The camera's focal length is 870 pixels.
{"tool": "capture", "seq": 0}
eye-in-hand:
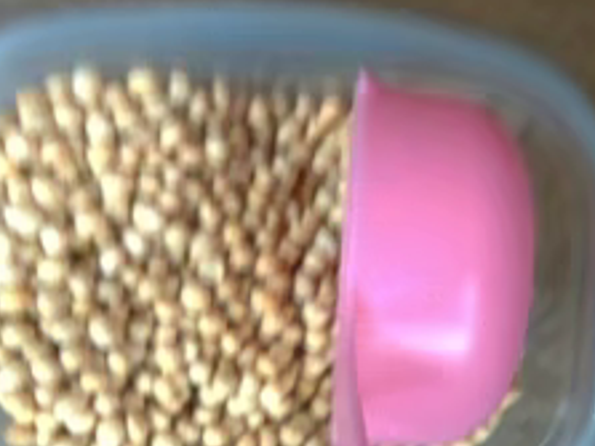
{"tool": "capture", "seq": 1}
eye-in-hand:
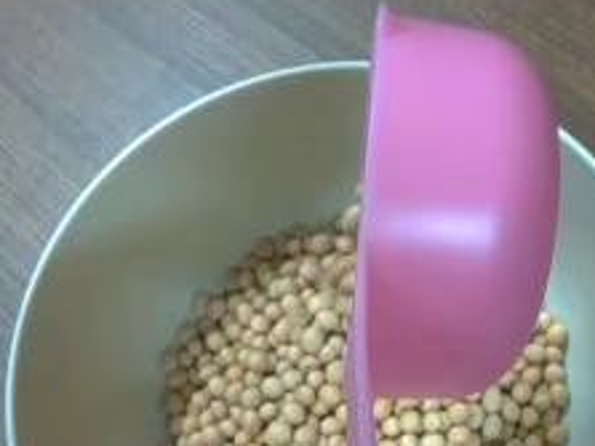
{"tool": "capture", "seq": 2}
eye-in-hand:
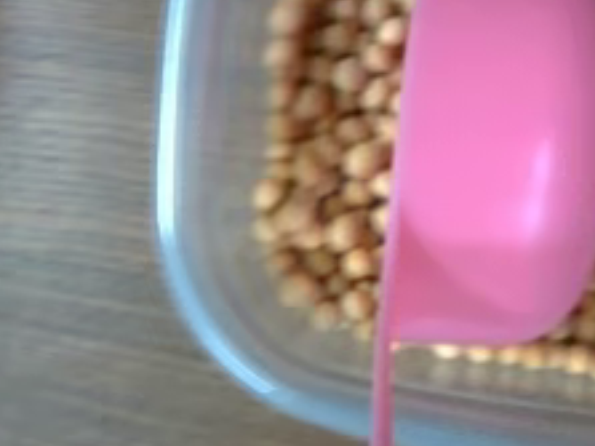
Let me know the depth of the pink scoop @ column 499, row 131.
129 millimeters
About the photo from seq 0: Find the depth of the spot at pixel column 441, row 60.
192 millimeters
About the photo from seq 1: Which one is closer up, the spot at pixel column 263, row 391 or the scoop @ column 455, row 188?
the scoop @ column 455, row 188
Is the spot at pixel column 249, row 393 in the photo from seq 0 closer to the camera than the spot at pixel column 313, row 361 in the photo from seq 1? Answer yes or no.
yes
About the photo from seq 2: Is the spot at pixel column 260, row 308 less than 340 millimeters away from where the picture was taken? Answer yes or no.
yes
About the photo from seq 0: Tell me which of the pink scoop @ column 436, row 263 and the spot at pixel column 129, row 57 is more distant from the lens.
the spot at pixel column 129, row 57
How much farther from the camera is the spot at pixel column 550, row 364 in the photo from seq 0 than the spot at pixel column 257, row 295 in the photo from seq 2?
50 millimeters
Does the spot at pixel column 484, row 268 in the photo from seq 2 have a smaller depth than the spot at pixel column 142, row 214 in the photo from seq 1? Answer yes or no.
yes
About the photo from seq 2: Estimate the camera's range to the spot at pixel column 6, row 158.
246 millimeters
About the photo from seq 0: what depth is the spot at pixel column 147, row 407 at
207 millimeters
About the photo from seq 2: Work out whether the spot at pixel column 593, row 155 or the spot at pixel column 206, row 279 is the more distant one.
the spot at pixel column 206, row 279
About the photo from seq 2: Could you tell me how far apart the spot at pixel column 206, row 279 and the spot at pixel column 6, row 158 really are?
113 millimeters
